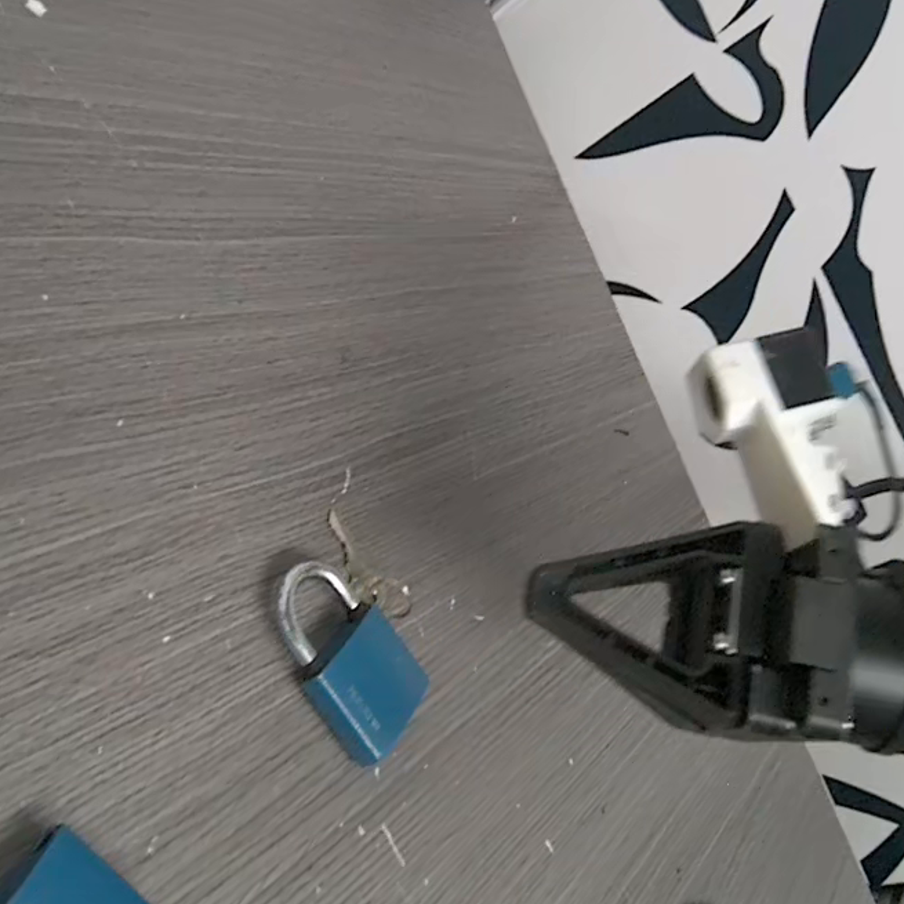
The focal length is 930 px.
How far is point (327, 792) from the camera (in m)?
0.33
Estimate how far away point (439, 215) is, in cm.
53.8
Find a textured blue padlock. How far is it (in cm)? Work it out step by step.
Location: (365, 678)
Opposite edges: (287, 575), (403, 733)
Size in the image = sqrt((403 - 287)^2 + (733 - 575)^2) = 196 px
True size ≈ 7.2 cm
Depth = focal length * true size / size in the image = 930 * 7.2 / 196 = 34.2 cm
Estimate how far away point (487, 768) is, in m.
0.40
